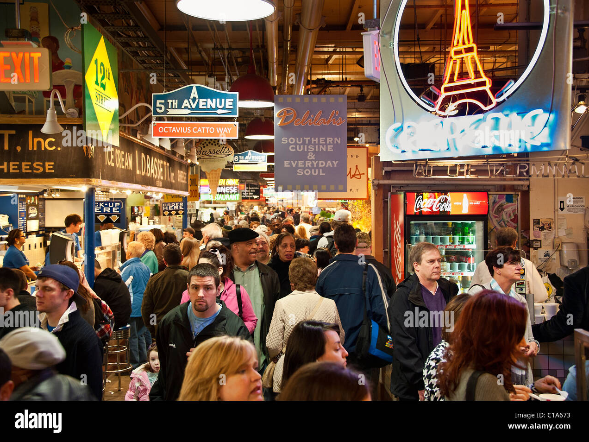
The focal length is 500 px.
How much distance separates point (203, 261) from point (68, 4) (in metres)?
4.54

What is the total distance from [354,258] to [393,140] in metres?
1.27

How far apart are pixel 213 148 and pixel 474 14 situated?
6.74 m

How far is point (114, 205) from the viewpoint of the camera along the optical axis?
13318 millimetres

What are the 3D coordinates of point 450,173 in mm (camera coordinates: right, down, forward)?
(3073, -924, 9879)

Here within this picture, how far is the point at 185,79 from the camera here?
9.62 m

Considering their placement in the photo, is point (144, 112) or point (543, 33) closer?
point (543, 33)

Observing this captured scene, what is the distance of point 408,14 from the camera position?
9.52 metres

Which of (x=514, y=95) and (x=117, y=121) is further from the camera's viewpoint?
(x=117, y=121)

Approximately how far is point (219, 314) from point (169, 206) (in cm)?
1205

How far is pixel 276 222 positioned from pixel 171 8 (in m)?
9.67

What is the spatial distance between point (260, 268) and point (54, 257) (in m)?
4.28

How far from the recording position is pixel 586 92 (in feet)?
25.1

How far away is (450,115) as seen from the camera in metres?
4.26

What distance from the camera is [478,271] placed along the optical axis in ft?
17.3

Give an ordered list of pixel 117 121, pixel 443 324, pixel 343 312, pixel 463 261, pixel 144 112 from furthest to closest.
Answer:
1. pixel 144 112
2. pixel 463 261
3. pixel 117 121
4. pixel 343 312
5. pixel 443 324

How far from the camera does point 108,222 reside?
12.9 meters

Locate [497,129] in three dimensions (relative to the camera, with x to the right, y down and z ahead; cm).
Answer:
(166, -74, 411)

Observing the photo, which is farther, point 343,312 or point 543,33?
point 343,312

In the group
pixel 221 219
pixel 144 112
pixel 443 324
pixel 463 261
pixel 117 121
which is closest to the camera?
pixel 443 324

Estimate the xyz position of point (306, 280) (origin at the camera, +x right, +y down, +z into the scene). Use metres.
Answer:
(0.11, 0.53, 4.46)

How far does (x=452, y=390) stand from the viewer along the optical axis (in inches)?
99.6

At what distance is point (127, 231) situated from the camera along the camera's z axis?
40.8ft
